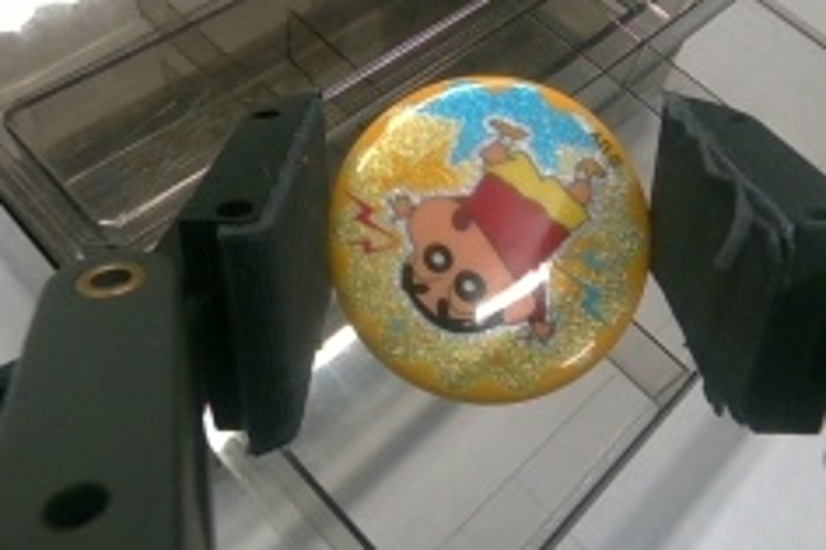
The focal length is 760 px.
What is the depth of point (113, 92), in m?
0.16
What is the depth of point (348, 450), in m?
0.22
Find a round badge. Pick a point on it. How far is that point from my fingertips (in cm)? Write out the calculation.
Where the fingertips would meet: pixel (474, 195), depth: about 10.8 cm
Round badge: pixel (488, 204), depth: about 9.3 cm
Forward = object depth - fingertip depth = 9.3 - 10.8 = -1.5 cm
Right of the fingertips: about 0.1 cm
Down from the fingertips: about 0.2 cm
Total distance = sqrt(forward^2 + right^2 + down^2) = sqrt((-1.5)^2 + 0.1^2 + 0.2^2) = 1.5 cm
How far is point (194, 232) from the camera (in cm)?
8.0
